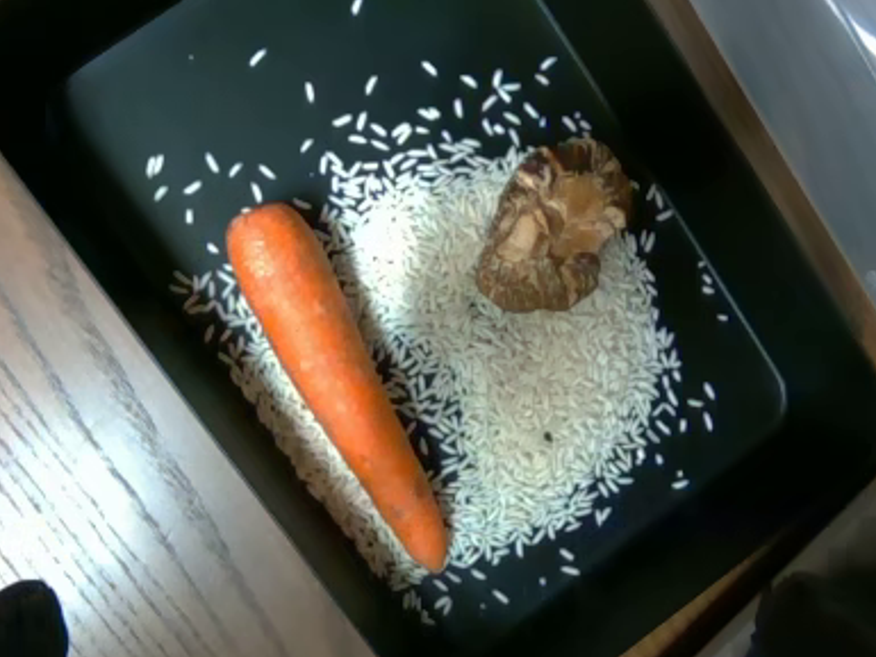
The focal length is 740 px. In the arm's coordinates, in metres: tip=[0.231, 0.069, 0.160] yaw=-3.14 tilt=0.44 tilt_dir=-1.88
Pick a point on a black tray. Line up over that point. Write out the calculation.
Black tray: pixel (108, 80)
Where the gripper would land: (347, 442)
Error right in the image ≈ -0.079 m
Error up in the image ≈ 0.118 m
Image right, in the arm's axes = (cos(yaw), sin(yaw)) = (cos(-3.14), sin(-3.14)) = (-1.000, -0.002)
Image up, in the arm's axes = (-sin(yaw), cos(yaw)) = (0.002, -1.000)
Move = error right × image right + error up × image up = -0.079 × (-1.000, -0.002) + 0.118 × (0.002, -1.000) = (0.079, -0.118) m
Target = tip + move = (0.231, 0.069) + (0.079, -0.118) = (0.310, -0.049) m
Distance to move = √(0.079² + (-0.118)²) = 0.142 m
Lined up before moving (within 0.02 m)? 0.142 ≥ 0.02, so no
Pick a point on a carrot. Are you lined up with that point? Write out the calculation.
Carrot: pixel (281, 262)
Where the gripper would land: (347, 442)
Error right in the image ≈ -0.021 m
Error up in the image ≈ 0.056 m
Image right, in the arm's axes = (cos(yaw), sin(yaw)) = (cos(-3.14), sin(-3.14)) = (-1.000, -0.002)
Image up, in the arm's axes = (-sin(yaw), cos(yaw)) = (0.002, -1.000)
Move = error right × image right + error up × image up = -0.021 × (-1.000, -0.002) + 0.056 × (0.002, -1.000) = (0.021, -0.056) m
Target = tip + move = (0.231, 0.069) + (0.021, -0.056) = (0.252, 0.013) m
Distance to move = √(0.021² + (-0.056)²) = 0.060 m
Lined up (within 0.02 m)? 0.060 ≥ 0.02, so no
